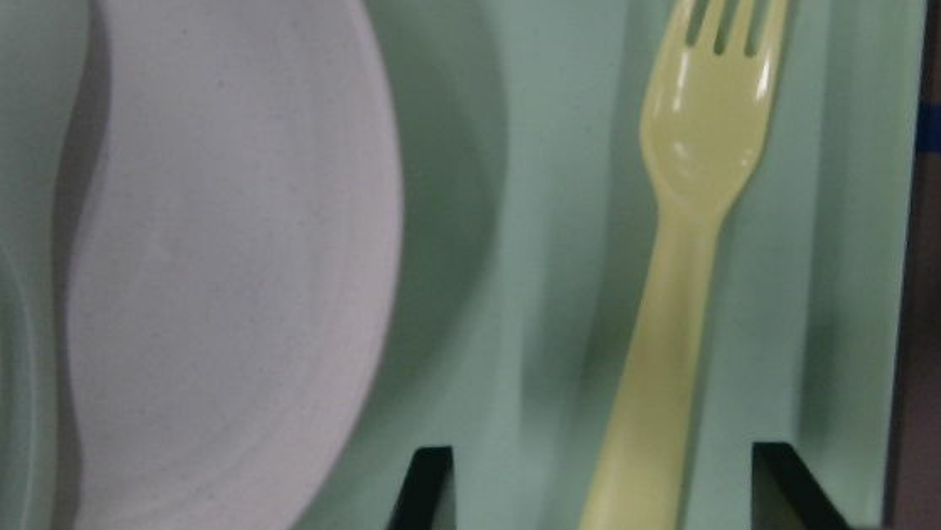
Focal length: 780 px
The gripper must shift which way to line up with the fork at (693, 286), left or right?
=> Right
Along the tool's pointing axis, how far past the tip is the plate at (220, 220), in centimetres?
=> 2.2 centimetres
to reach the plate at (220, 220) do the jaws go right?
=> No
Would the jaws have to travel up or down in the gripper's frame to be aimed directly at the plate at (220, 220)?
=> Up
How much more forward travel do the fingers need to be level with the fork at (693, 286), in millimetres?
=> 10 millimetres
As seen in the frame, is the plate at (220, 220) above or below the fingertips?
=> Above
